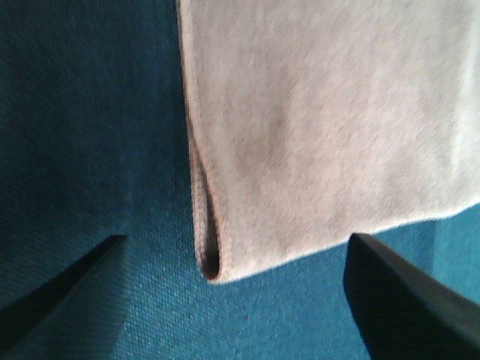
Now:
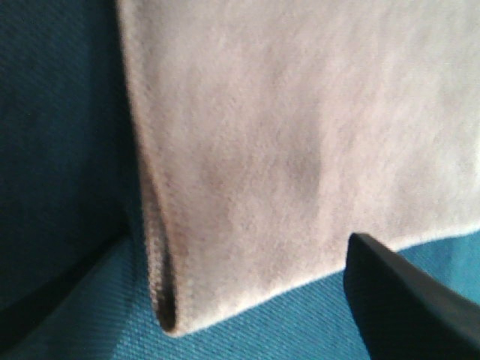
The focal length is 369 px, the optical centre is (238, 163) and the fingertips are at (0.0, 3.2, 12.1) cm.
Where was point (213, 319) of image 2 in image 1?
[245, 271]
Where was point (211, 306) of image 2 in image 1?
[244, 260]
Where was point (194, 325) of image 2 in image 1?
[232, 274]
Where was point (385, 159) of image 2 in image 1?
[376, 153]
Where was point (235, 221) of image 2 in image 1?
[260, 199]
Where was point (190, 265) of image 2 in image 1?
[229, 227]
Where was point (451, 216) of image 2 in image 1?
[432, 201]
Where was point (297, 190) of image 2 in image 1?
[306, 176]
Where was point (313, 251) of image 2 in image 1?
[319, 226]
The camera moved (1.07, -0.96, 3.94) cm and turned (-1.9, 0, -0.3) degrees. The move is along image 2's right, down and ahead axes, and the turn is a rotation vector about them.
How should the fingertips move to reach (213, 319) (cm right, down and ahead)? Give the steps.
Match in image 1: (245, 271)
Lens distortion: small
With the camera's turn undone = (245, 271) rotated by (1.9, 0, 0.3) degrees = (244, 258)
Parallax in y = 258 - 319 = -61 px
Pixels from centre = 258 - 163 = 95 px
Depth = (focal length · move down - pixels from centre · move ahead) / parallax = (369 · (-0.96) - 95 · 3.94) / (-61) = (-354.24 - 374.3) / (-61) = -728.54 / (-61) = 11.9 cm
Right of the camera = (x - centre x) · depth / focal length = (213 - 238) · 11.9 / 369 = -0.8 cm
Down from the camera = (y - centre y) · depth / focal length = (319 - 163) · 11.9 / 369 = 5.0 cm
Offset = (right, down, depth) - fingertips = (-0.8, 5.0, 11.9) - (0.0, 3.2, 12.1) = (-0.8, 1.8, -0.2) cm
Is that point where the fingertips would close? maybe
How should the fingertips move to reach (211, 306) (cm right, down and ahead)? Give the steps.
Match in image 1: (244, 260)
Lens distortion: small
With the camera's turn undone = (244, 260) rotated by (1.9, 0, 0.3) degrees = (243, 247)
Parallax in y = 247 - 306 = -59 px
Pixels from centre = 247 - 163 = 84 px
Depth = (focal length · move down - pixels from centre · move ahead) / parallax = (369 · (-0.96) - 84 · 3.94) / (-59) = (-354.24 - 330.96) / (-59) = -685.2 / (-59) = 11.6 cm
Right of the camera = (x - centre x) · depth / focal length = (211 - 238) · 11.6 / 369 = -0.8 cm
Down from the camera = (y - centre y) · depth / focal length = (306 - 163) · 11.6 / 369 = 4.5 cm
Offset = (right, down, depth) - fingertips = (-0.8, 4.5, 11.6) - (0.0, 3.2, 12.1) = (-0.8, 1.3, -0.5) cm
Is that point where the fingertips would close? maybe
